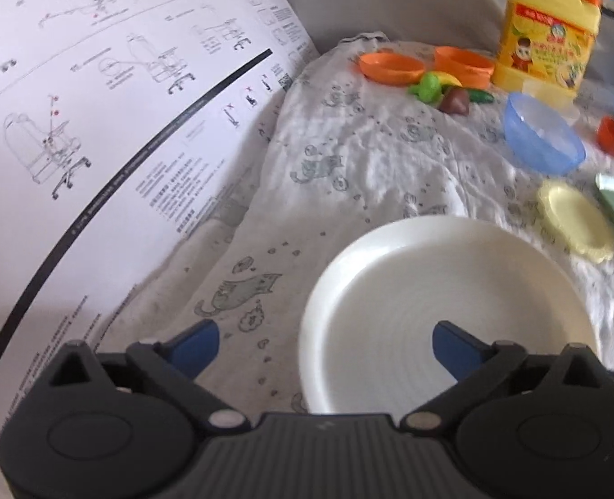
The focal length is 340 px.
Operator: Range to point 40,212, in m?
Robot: about 0.178 metres
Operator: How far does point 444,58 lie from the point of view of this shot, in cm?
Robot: about 37.6 centimetres
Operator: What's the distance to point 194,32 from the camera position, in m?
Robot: about 0.307 metres
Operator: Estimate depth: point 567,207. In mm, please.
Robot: about 240 millimetres
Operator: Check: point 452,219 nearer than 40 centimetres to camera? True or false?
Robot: true
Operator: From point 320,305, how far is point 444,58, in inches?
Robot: about 15.4 inches
